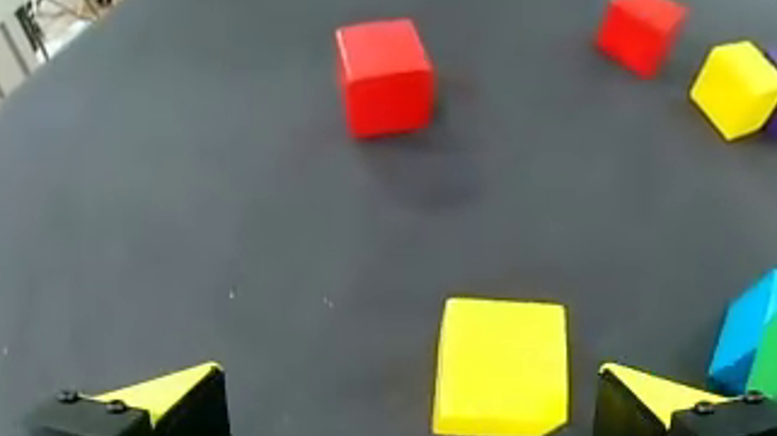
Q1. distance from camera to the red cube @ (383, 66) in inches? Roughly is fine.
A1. 7

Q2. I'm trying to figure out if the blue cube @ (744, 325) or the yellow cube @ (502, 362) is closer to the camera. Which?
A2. yellow cube

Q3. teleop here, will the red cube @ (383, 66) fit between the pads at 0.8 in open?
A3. no

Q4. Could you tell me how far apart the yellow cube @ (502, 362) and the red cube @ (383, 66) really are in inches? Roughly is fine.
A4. 4

